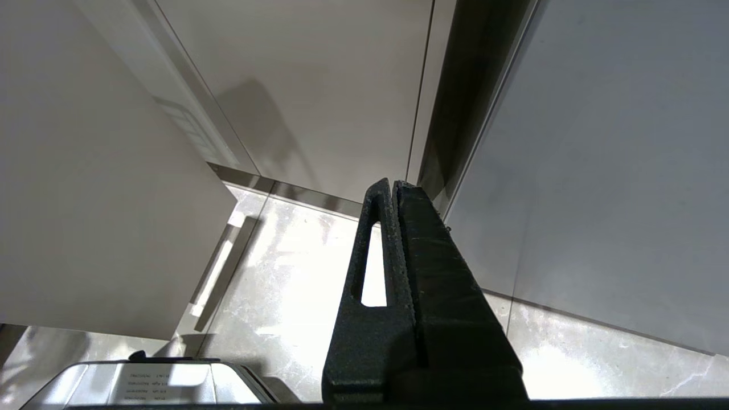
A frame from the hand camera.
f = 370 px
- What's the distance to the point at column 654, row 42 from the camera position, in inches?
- Estimated at 8.4 in.
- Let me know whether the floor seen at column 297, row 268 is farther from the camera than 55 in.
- No
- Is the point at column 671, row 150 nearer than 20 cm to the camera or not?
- No
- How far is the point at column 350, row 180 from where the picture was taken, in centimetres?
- The depth is 73.2 cm.
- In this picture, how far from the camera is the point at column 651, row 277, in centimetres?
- Roughly 49.1 cm from the viewpoint.
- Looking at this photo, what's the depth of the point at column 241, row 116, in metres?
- Roughly 0.619 m.
